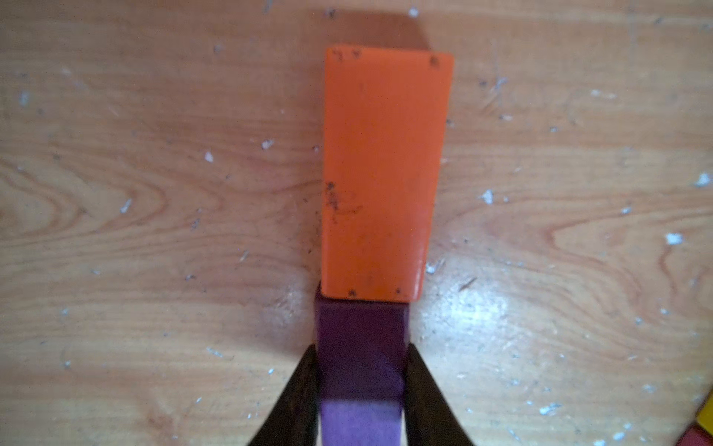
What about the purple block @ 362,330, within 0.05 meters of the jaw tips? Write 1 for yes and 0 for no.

1

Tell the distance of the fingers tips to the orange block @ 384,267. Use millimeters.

~46 millimeters.

